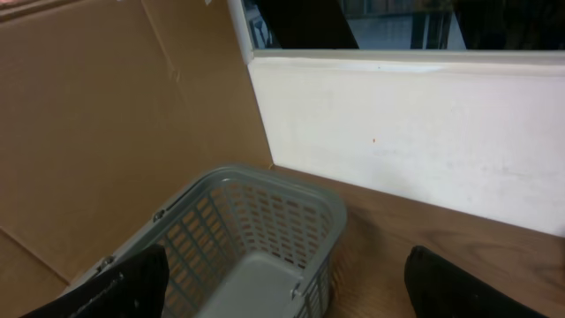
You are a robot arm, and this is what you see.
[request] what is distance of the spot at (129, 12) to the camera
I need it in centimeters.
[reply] 50.6
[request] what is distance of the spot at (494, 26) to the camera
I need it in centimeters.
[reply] 50.5
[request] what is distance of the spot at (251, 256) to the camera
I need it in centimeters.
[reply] 67.6
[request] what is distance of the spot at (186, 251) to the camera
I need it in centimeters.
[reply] 53.8
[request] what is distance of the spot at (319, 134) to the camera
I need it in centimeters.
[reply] 80.7
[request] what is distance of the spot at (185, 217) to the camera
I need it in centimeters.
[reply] 52.6
